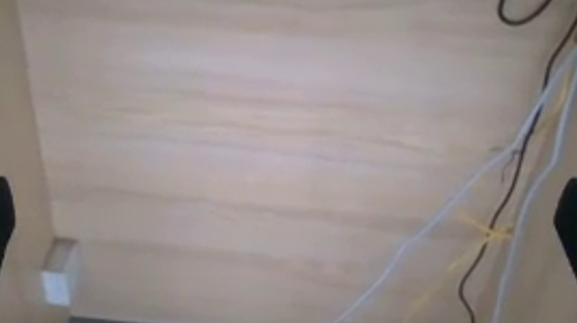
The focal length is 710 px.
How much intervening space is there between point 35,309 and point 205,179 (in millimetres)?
349

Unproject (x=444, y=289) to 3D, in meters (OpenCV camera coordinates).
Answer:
(0.264, 0.220, 1.228)

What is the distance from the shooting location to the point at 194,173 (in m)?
1.09

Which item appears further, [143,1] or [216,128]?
[216,128]

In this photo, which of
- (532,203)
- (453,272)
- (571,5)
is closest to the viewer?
(571,5)

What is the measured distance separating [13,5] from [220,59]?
27.6 cm

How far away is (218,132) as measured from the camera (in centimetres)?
105.1

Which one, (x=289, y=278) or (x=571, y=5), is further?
(x=289, y=278)

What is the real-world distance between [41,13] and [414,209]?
2.009ft

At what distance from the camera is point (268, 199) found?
1121mm

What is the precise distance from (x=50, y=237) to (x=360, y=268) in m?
0.52

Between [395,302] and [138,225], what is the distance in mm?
462

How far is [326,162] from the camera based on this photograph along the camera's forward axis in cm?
107.9

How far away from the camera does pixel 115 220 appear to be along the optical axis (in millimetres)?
1153

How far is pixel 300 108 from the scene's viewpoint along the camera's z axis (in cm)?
102.4

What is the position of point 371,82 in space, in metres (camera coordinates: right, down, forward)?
(0.111, -0.104, 0.999)

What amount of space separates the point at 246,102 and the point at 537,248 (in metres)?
0.45

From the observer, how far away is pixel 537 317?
97.3 cm

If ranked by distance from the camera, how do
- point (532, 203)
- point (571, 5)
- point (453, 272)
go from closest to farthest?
point (571, 5), point (532, 203), point (453, 272)

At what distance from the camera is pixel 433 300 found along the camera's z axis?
48.94 inches

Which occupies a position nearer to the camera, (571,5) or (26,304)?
(571,5)

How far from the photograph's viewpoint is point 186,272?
1221 millimetres

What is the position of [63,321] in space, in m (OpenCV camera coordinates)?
(-0.408, 0.291, 1.256)
